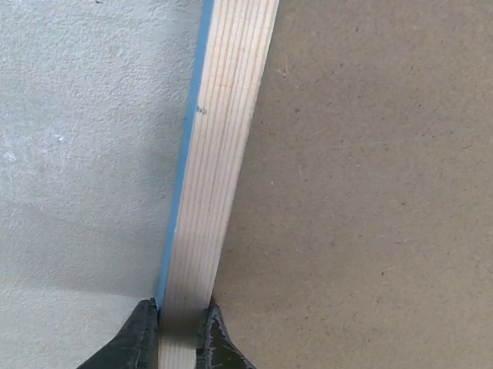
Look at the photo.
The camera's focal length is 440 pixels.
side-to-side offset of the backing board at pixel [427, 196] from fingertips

8.1 cm to the right.

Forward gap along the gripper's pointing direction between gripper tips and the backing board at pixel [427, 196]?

About 2.5 cm.

